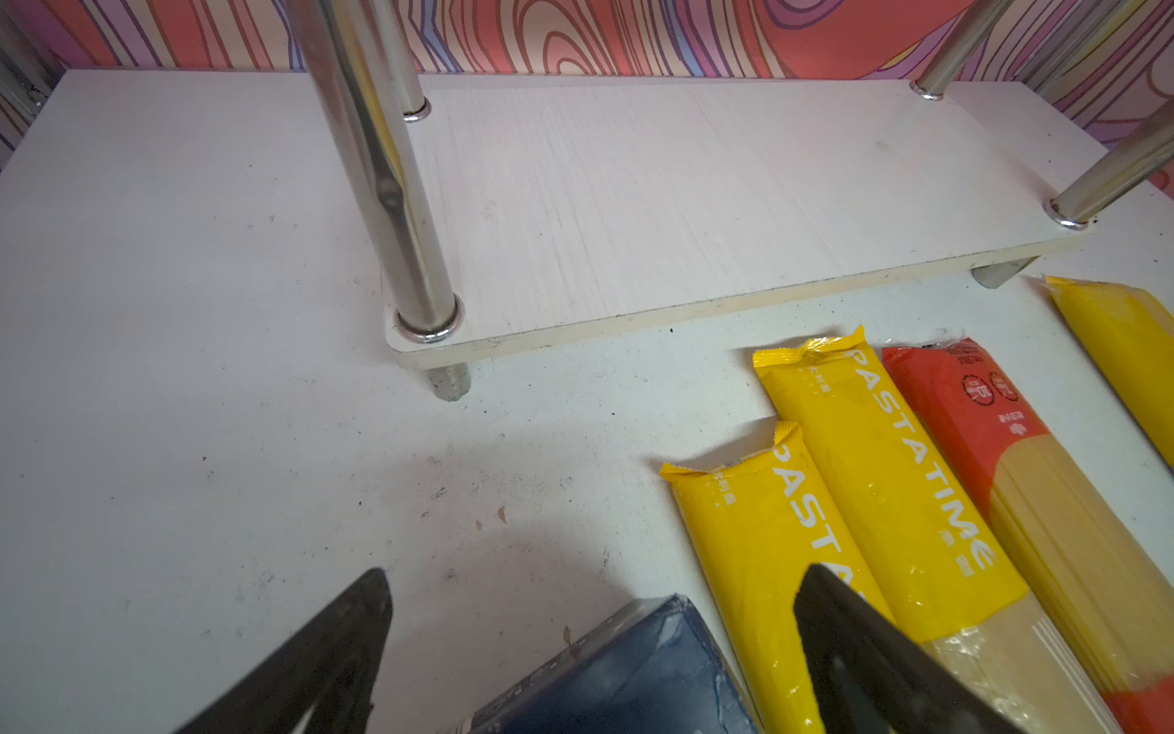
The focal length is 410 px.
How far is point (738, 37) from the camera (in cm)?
49.1
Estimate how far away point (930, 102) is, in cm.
37.5
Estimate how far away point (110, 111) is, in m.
0.328
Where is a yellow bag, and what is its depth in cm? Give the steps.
Pixel: (764, 523)
Edge pixels: (718, 608), (859, 551)
Size in pixels = √((859 - 718)² + (608 - 551)²) = 152 px
True size ≈ 7.8 cm
Distance = focal length × true size / size in pixels = 410 × 7.8 / 152 = 21.0 cm
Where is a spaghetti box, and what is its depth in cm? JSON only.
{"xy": [642, 679], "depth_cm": 12.9}
